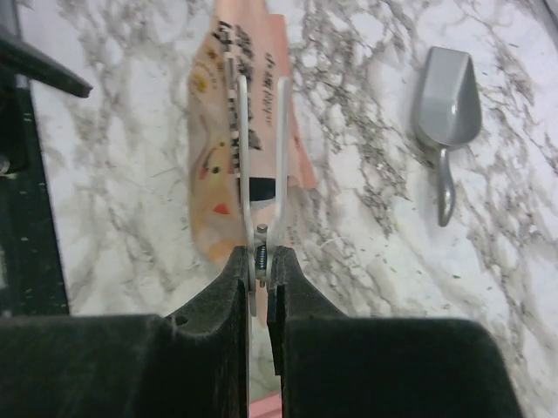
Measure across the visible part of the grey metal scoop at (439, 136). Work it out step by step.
Physical span ≈ 6.2 cm
Edges: (415, 131), (468, 142)
Apparent span = sqrt((468 - 415)^2 + (142 - 131)^2) = 54 px
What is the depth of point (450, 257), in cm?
41.1
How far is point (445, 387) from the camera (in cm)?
3.0
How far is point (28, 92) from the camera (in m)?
0.434
